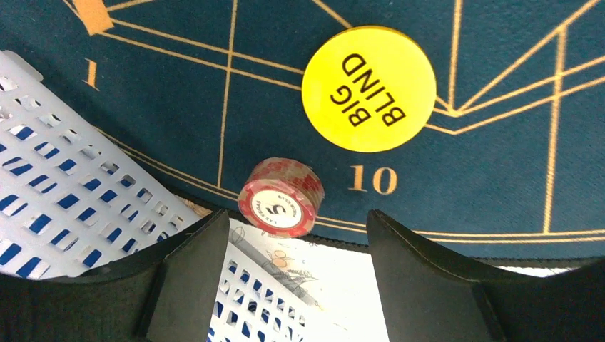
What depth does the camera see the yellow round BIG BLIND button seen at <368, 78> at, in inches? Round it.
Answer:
~4 in
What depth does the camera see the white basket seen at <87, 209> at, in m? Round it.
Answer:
~0.15 m
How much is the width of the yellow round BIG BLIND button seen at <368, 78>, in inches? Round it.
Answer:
~2 in
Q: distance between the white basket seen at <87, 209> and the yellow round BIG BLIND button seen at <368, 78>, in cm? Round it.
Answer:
~15 cm
